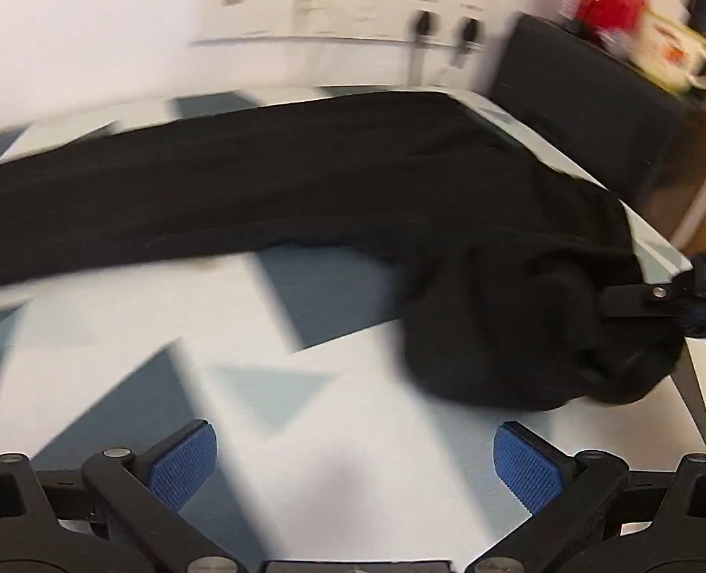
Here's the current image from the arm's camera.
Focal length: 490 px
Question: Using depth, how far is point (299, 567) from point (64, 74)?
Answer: 535 mm.

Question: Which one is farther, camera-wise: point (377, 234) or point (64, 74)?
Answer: Point (64, 74).

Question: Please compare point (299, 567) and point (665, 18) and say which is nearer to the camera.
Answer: Point (299, 567).

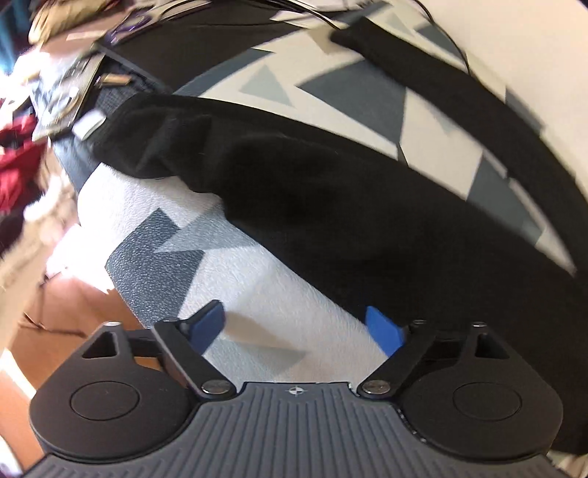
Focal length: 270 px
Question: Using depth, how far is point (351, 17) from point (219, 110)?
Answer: 299 mm.

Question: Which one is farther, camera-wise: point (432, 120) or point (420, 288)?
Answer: Point (432, 120).

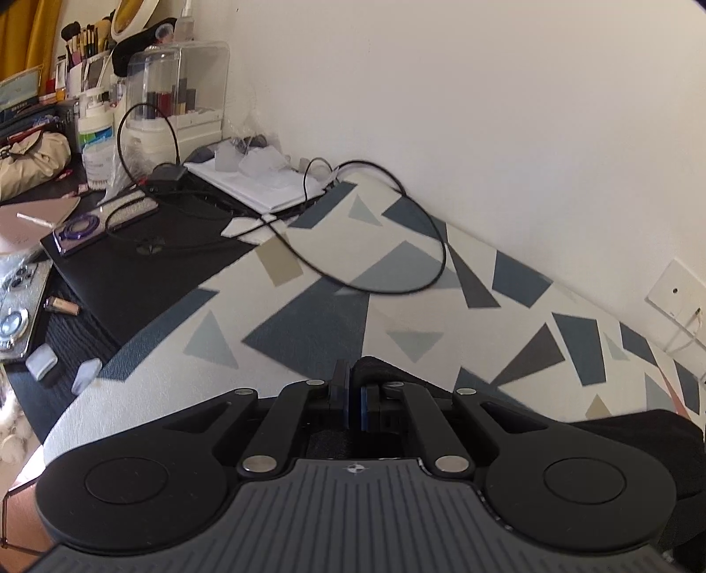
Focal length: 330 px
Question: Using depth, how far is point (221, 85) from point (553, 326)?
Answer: 758 mm.

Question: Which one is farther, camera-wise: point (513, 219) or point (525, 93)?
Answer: Point (513, 219).

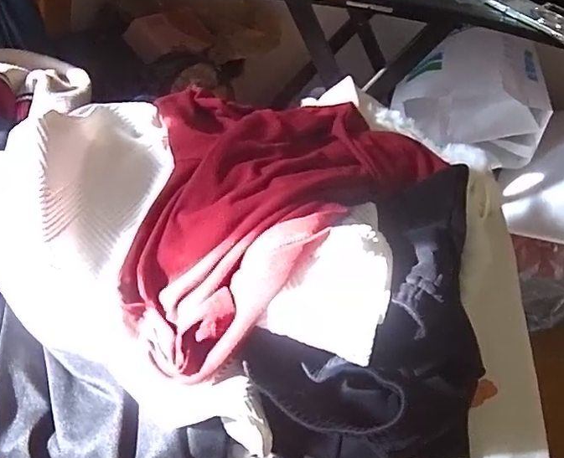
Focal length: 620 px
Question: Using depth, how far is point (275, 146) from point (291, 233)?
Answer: 173 mm.

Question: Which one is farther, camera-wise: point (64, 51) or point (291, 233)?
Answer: Point (64, 51).

